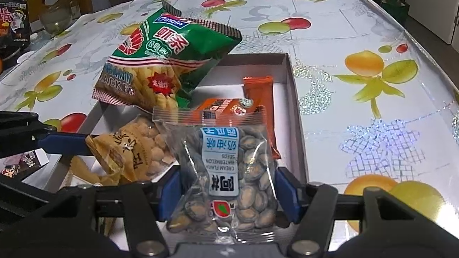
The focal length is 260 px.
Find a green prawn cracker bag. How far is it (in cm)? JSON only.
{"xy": [169, 63], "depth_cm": 21.8}
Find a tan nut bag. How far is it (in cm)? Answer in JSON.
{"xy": [137, 151], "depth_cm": 18.9}
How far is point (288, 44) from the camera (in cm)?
36.4
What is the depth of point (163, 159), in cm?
20.7
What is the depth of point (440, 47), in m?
1.667
